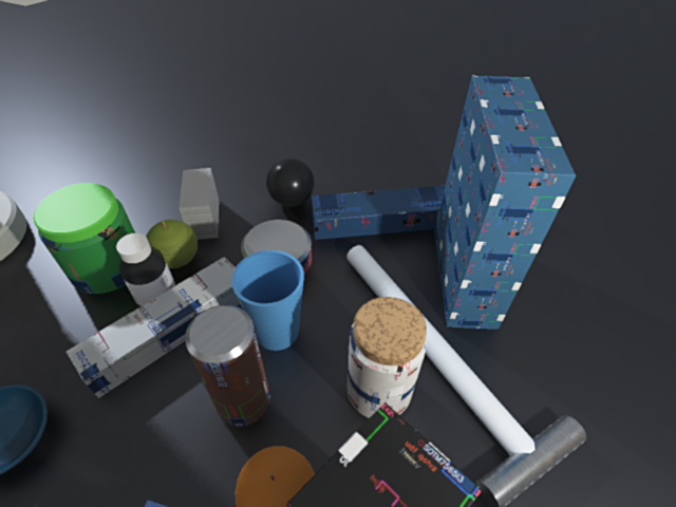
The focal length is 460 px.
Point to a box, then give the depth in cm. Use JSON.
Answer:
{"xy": [151, 329], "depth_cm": 46.9}

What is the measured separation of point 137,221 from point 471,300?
0.45m

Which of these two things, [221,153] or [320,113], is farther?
[320,113]

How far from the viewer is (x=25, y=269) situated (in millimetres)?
567

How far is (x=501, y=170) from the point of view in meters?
0.35

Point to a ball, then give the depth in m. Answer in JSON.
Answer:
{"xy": [289, 182], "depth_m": 0.598}

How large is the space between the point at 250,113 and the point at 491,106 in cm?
50.2

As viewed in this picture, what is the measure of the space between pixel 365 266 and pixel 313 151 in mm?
271

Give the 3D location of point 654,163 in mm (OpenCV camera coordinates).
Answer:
(501, -143, 723)

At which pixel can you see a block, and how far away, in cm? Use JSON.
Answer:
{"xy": [200, 203], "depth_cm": 56.5}

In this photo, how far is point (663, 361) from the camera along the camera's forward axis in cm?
49.2

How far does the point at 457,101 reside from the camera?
0.84 metres

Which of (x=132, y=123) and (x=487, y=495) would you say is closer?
(x=487, y=495)

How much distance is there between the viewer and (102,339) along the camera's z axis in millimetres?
460

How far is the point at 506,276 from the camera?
445 mm

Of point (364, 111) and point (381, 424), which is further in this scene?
point (364, 111)

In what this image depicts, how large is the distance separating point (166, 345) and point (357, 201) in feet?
0.96

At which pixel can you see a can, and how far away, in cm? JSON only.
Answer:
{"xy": [229, 363], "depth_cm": 34.9}

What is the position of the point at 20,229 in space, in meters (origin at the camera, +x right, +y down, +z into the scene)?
(-0.413, -0.031, 0.594)

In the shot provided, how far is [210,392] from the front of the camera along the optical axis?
39.2 centimetres

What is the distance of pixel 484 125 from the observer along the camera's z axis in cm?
40.3
